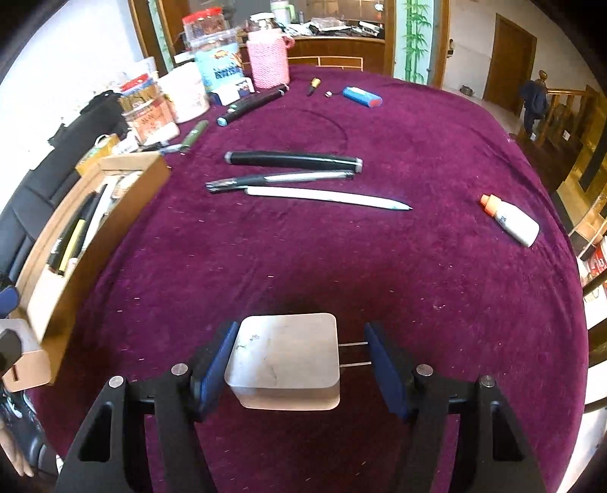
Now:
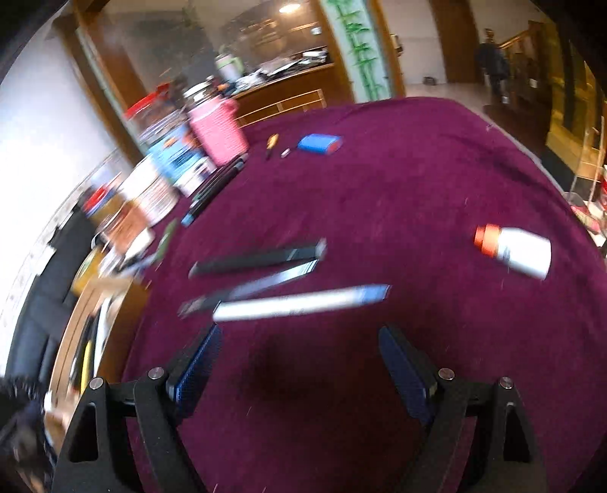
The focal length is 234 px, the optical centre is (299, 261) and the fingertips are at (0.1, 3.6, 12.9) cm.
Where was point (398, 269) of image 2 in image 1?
[417, 198]
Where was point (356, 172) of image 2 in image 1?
[389, 126]
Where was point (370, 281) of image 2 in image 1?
[394, 199]
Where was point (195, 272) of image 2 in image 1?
[229, 158]
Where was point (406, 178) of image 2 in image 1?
[432, 143]
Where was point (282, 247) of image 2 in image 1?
[319, 156]
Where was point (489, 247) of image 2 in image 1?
[491, 209]
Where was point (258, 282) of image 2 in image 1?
[293, 175]
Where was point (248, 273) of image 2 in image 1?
[283, 167]
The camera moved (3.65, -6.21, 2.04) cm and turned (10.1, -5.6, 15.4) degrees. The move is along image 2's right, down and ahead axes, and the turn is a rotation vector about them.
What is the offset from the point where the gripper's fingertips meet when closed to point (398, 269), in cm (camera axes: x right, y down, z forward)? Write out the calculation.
In image 1: (417, 198)
Lens distortion: too large to triangulate
Depth by eye ~ 17.3 cm
Right of the camera ~ 7.8 cm
Down from the camera ~ 0.6 cm
From the fingertips = (right, down, depth) - fingertips = (7.8, 0.6, 17.3) - (0.1, 3.6, 12.9) = (7.7, -3.0, 4.4) cm
Is that point where the fingertips would close? no
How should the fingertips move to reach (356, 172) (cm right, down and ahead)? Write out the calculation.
In image 1: (389, 126)
Lens distortion: too large to triangulate
Depth by eye ~ 27.4 cm
Right of the camera ~ 7.2 cm
Down from the camera ~ -11.3 cm
From the fingertips = (right, down, depth) - fingertips = (7.2, -11.3, 27.4) - (0.1, 3.6, 12.9) = (7.1, -14.9, 14.5) cm
Is that point where the fingertips would close? no
